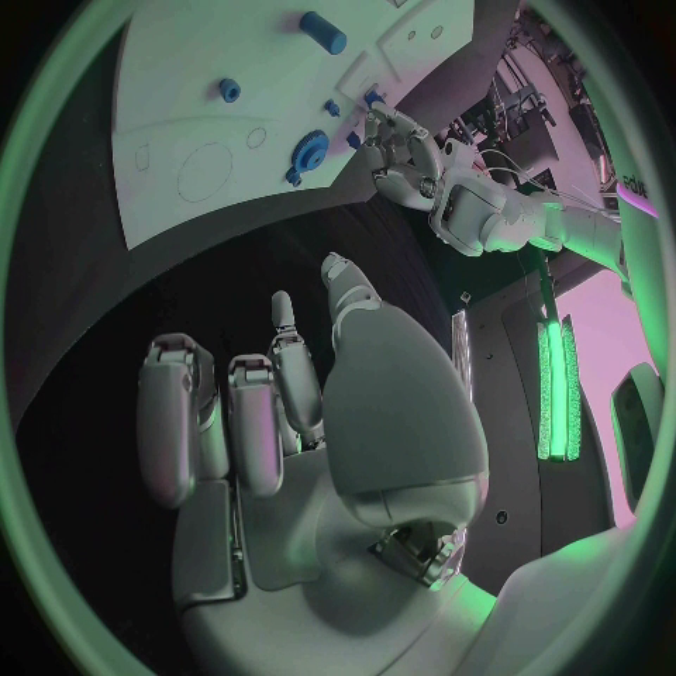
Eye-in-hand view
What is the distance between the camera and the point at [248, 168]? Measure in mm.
Roughly 180 millimeters.
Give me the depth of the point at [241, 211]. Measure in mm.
Roughly 248 millimeters.
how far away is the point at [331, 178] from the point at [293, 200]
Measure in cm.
Roughly 10 centimeters.
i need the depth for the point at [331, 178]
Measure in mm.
Roughly 358 millimeters.
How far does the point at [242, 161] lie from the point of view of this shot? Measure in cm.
Roughly 16 centimeters.
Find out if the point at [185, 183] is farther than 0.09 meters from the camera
Yes.
